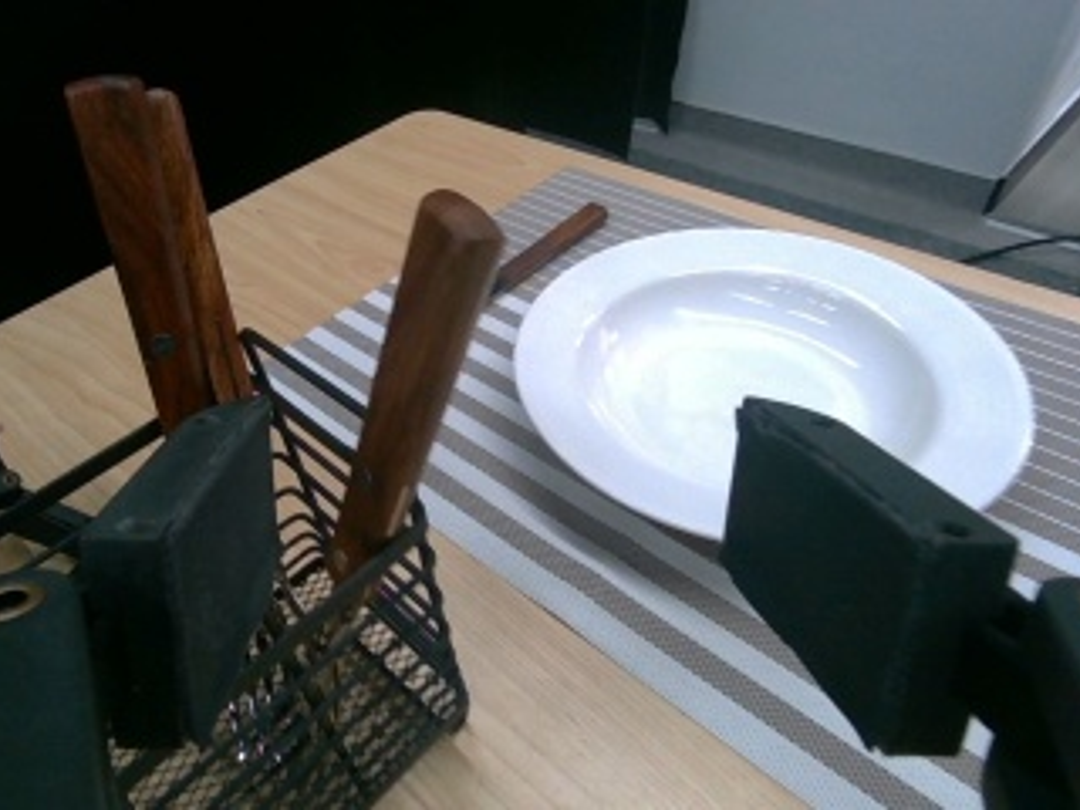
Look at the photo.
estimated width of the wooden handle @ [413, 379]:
15mm.
